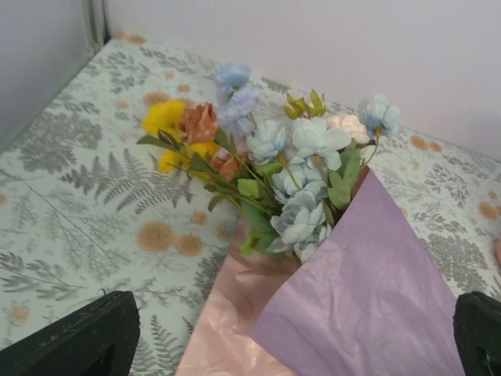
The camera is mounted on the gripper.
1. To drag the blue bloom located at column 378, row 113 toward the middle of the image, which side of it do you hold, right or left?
left
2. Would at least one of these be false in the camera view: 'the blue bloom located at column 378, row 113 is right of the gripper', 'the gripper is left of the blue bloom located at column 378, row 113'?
no
